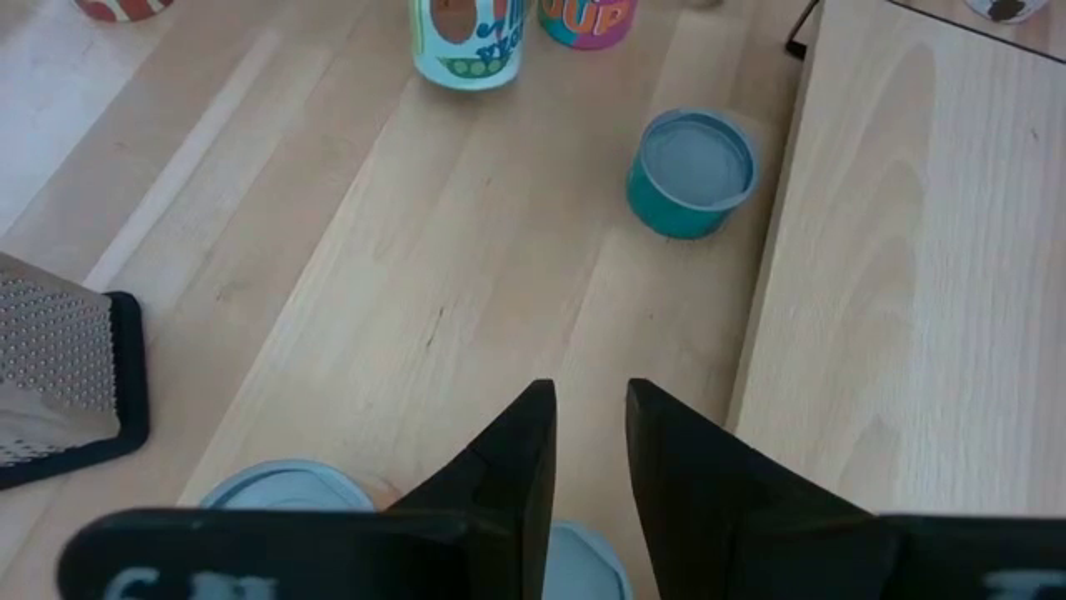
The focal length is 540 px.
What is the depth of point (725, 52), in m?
0.357
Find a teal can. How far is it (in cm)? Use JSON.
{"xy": [692, 167], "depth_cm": 28.8}
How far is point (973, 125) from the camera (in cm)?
29.5
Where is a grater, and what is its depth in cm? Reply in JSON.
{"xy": [50, 384], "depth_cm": 20.1}
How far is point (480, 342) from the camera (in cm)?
27.3
